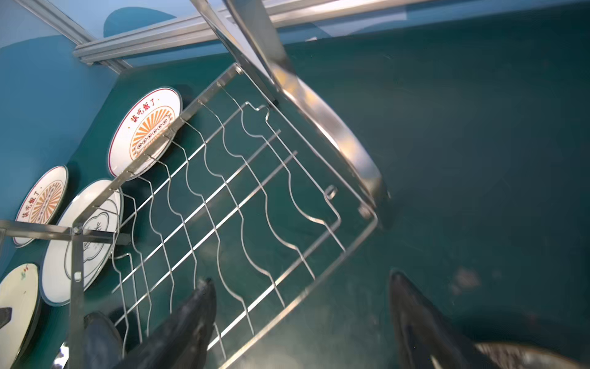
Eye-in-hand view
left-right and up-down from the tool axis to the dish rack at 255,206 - left 55 millimeters, down 70 millimeters
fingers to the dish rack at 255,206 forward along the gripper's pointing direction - 161 millimeters
